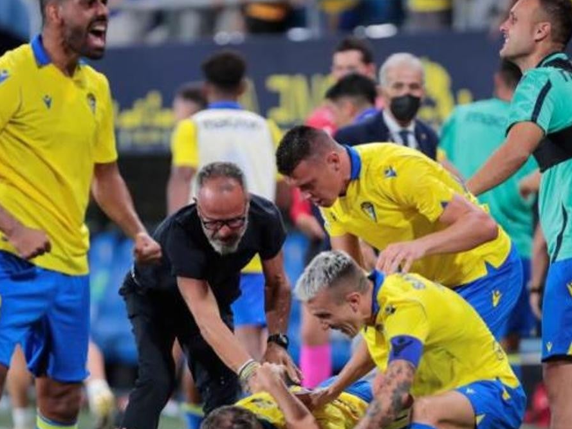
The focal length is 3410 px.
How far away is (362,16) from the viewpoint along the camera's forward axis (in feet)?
103

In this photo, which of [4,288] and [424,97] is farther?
[424,97]

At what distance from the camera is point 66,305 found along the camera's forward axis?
16.9 metres

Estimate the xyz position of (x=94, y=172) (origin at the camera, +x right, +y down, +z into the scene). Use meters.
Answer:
(-1.00, -0.22, 17.88)

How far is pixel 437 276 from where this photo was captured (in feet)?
53.3

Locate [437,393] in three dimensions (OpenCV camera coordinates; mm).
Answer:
(644, 762, 14531)

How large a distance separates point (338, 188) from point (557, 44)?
1.51 m

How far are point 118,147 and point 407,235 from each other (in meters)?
16.2

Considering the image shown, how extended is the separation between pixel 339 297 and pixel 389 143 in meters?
2.32

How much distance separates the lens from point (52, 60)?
1687 cm

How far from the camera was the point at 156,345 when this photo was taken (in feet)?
56.2

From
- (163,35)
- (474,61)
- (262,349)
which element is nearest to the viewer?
(262,349)

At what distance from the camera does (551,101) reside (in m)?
15.5

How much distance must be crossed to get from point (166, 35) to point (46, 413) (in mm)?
16155

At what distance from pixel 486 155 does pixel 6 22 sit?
1198cm

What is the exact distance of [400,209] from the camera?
1561 cm

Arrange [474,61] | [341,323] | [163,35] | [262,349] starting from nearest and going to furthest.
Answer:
[341,323]
[262,349]
[474,61]
[163,35]

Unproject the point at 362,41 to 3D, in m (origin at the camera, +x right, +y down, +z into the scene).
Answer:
(0.57, -1.29, 25.50)

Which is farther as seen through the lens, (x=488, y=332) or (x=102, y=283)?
(x=102, y=283)

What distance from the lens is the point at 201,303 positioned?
16.0 meters

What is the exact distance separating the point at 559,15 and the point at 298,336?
14.3m

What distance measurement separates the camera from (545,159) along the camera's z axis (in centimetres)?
1609

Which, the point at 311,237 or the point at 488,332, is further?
the point at 311,237
